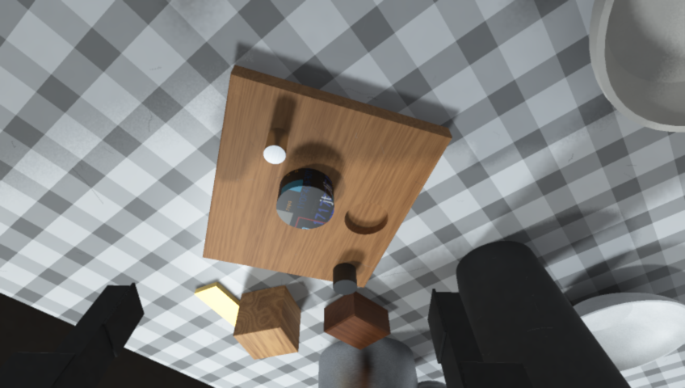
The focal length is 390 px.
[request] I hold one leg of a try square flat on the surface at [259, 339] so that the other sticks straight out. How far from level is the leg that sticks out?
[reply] Approximately 90°
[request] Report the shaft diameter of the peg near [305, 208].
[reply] Approximately 3cm
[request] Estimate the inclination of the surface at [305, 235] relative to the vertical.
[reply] Approximately 90°
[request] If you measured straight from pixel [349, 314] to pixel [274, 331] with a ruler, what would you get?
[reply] Approximately 5cm
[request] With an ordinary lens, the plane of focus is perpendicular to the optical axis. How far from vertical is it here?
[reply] Approximately 50°
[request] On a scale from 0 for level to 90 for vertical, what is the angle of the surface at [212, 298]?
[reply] Approximately 0°
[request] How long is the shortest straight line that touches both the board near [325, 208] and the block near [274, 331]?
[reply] Approximately 2cm
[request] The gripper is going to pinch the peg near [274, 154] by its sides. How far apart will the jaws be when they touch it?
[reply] Approximately 1cm
